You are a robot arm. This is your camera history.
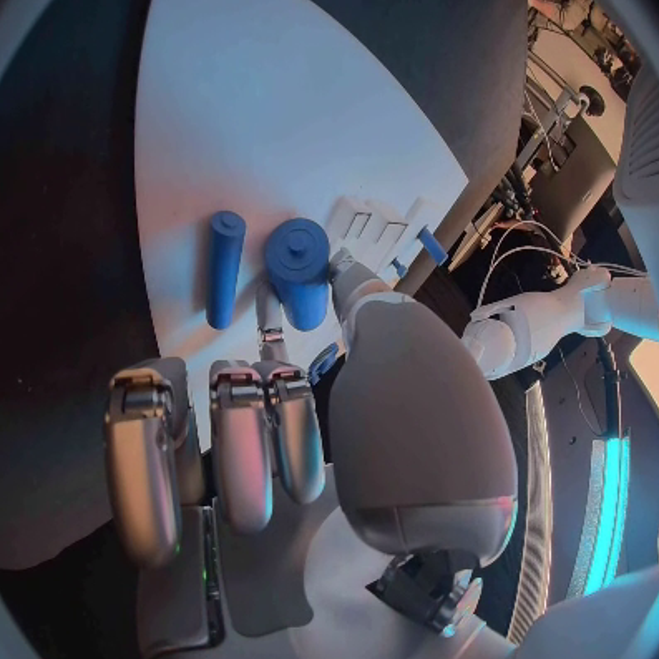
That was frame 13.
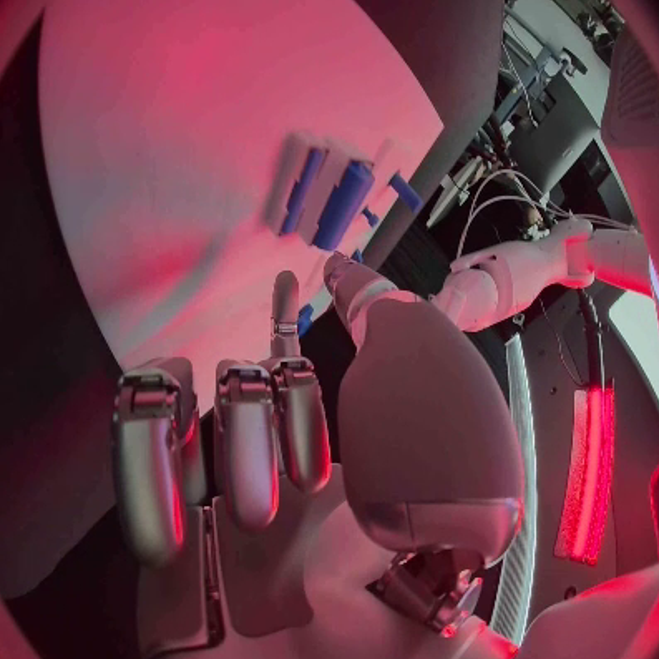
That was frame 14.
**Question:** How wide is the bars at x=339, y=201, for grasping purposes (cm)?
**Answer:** 2.2 cm

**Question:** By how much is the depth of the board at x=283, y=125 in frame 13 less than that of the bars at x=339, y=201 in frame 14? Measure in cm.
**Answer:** 7.2 cm

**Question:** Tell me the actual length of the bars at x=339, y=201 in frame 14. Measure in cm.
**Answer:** 6.0 cm

